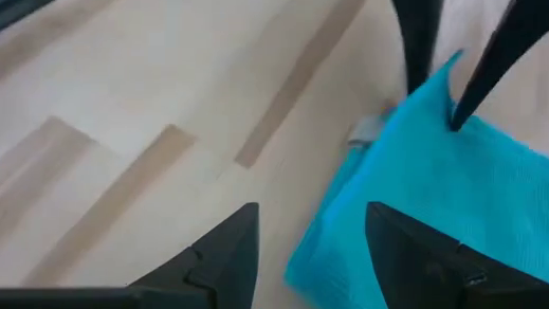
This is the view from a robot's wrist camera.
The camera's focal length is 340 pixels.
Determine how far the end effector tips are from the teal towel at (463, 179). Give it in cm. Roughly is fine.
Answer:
11 centimeters
